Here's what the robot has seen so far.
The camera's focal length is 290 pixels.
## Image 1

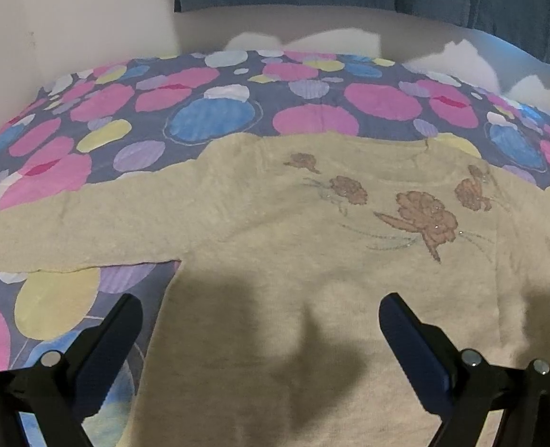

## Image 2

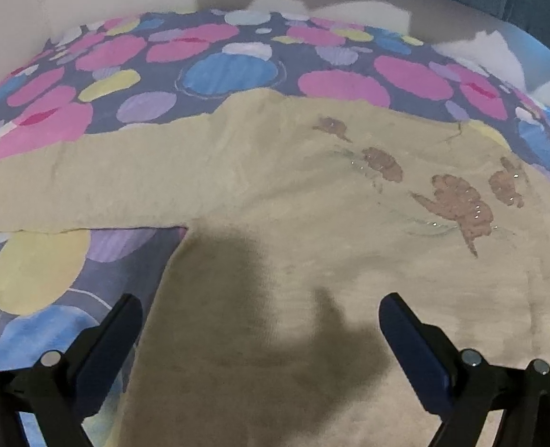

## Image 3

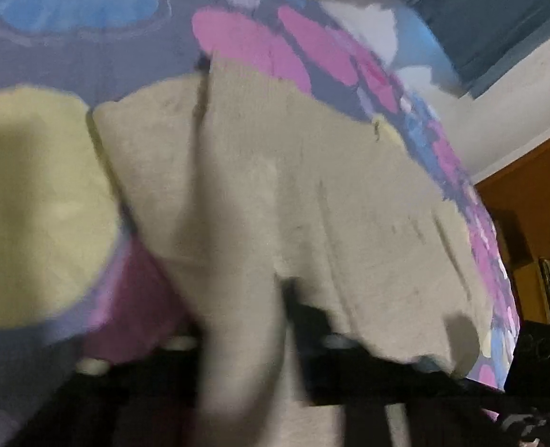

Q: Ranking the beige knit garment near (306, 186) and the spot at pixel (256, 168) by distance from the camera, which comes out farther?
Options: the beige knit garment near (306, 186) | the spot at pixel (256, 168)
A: the beige knit garment near (306, 186)
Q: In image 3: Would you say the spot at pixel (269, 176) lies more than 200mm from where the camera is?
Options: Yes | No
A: No
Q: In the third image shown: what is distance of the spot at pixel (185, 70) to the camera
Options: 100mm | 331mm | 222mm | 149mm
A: 149mm
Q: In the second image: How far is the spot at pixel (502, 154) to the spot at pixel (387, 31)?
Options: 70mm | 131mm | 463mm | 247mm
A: 463mm
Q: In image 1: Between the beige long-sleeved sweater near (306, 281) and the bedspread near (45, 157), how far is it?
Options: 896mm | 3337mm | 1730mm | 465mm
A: 465mm
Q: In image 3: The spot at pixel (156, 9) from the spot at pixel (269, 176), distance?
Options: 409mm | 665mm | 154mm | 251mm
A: 154mm
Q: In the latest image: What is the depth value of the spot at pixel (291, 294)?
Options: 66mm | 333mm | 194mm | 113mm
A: 113mm
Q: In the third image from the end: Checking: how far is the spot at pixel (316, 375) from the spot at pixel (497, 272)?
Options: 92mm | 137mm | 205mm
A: 205mm
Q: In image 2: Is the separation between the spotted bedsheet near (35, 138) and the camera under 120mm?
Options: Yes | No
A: No
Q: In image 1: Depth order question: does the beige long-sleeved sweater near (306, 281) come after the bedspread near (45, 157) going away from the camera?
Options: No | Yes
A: No
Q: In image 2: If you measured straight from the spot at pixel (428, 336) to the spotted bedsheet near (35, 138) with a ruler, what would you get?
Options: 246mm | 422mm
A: 422mm
